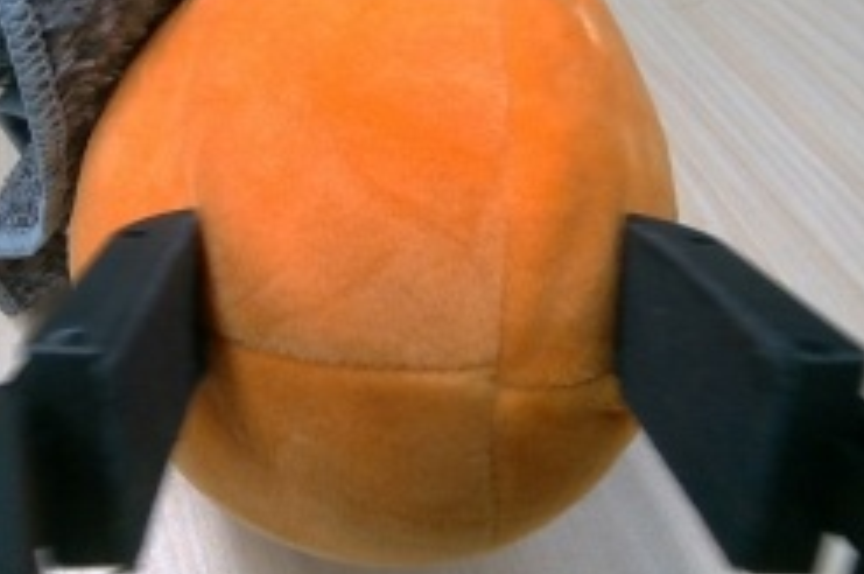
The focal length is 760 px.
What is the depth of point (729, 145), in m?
0.265
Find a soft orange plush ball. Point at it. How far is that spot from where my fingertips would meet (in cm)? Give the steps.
Where the fingertips would meet: pixel (392, 254), depth ≈ 11.2 cm
Soft orange plush ball: pixel (379, 103), depth ≈ 8.5 cm
Forward = object depth - fingertip depth = 8.5 - 11.2 = -2.7 cm
Right of the fingertips ≈ -0.4 cm
Down from the fingertips ≈ -1.8 cm
Distance = sqrt(forward^2 + right^2 + down^2) = sqrt((-2.7)^2 + (-0.4)^2 + (-1.8)^2) = 3.3 cm
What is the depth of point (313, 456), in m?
0.087
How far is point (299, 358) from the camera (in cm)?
8.4
